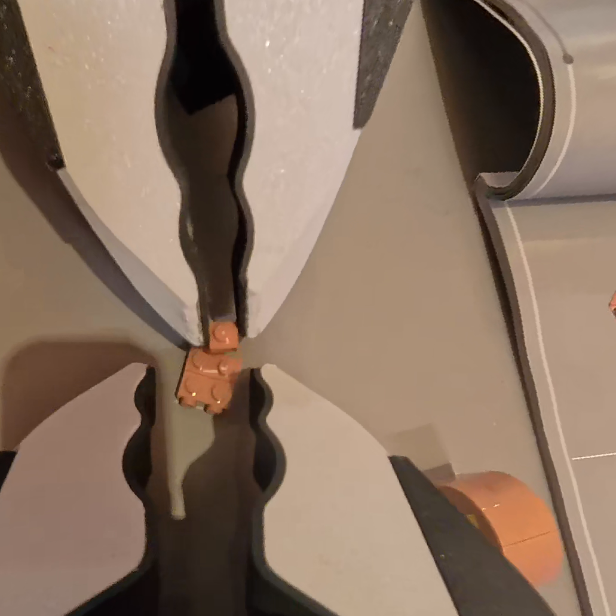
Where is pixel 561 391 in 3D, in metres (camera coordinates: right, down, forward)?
(0.080, 0.031, 0.177)

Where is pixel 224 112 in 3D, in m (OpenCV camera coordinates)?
(-0.032, -0.066, 0.185)

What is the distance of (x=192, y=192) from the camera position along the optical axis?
0.554ft

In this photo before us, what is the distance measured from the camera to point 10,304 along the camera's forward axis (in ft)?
0.44

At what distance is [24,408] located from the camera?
124 mm

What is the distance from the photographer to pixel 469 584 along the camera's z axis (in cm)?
7.0

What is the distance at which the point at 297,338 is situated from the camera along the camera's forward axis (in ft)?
0.52

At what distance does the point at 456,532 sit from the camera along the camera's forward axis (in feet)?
0.26

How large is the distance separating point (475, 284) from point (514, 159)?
5.4 cm

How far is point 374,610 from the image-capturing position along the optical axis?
0.206ft

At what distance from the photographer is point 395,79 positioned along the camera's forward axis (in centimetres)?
21.3

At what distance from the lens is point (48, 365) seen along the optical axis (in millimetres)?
131

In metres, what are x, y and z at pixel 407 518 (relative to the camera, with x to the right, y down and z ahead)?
(0.016, 0.036, 0.081)
